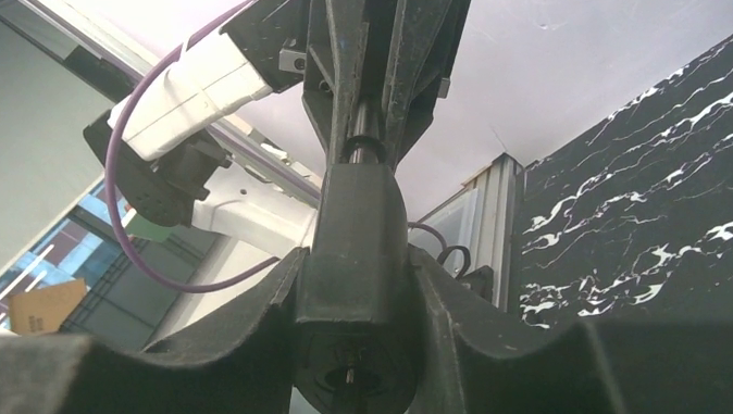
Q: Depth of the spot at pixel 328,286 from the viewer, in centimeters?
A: 10.9 cm
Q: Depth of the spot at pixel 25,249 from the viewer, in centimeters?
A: 229.0 cm
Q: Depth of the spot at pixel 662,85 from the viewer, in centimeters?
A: 52.8 cm
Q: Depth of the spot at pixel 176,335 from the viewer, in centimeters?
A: 8.1 cm
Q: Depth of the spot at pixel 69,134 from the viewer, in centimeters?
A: 263.0 cm
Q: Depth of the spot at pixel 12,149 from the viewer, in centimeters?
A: 245.3 cm
